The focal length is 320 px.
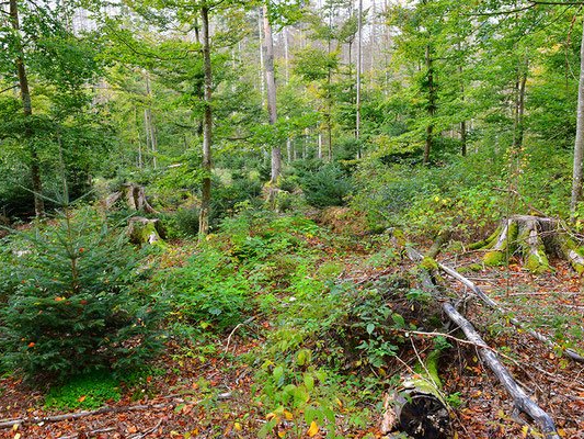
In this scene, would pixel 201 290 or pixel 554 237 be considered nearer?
pixel 201 290

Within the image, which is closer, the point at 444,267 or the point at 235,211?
the point at 444,267

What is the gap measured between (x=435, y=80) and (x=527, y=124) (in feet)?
10.5

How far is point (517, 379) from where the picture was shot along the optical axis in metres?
2.85

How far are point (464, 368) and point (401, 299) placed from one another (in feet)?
2.73

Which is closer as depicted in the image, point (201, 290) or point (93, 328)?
point (93, 328)

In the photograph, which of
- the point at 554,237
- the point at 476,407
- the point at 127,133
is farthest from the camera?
the point at 127,133

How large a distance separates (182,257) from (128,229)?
10.4ft

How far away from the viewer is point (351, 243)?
7.71m

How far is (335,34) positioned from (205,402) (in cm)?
2013

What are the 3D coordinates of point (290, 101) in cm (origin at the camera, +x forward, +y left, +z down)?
(2274, 11, -840)

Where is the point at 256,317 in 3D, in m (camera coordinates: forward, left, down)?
(4.72, 0.53, 1.46)

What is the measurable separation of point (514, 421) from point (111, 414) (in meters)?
3.43

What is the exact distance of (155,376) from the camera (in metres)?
3.53

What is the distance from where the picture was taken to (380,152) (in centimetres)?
1129

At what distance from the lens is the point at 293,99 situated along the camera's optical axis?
23.1 metres

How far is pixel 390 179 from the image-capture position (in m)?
9.15

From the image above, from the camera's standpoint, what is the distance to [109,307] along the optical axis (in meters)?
3.29

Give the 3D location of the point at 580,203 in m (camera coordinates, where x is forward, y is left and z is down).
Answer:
(5.02, -4.38, -0.24)

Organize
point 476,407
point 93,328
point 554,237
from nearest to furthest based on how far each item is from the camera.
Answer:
point 476,407, point 93,328, point 554,237

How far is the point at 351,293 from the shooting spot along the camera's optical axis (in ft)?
11.7

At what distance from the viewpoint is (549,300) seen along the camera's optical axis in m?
3.93

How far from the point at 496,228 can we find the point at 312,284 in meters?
4.83
